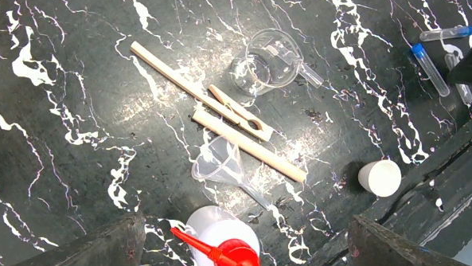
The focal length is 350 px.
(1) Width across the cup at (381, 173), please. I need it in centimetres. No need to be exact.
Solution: Roughly 5 centimetres.
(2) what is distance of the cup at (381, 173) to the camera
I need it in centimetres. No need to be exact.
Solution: Roughly 42 centimetres.
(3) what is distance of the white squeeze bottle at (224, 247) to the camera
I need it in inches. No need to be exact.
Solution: Roughly 11 inches.
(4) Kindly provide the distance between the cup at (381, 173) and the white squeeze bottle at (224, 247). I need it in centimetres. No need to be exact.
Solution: Roughly 24 centimetres.
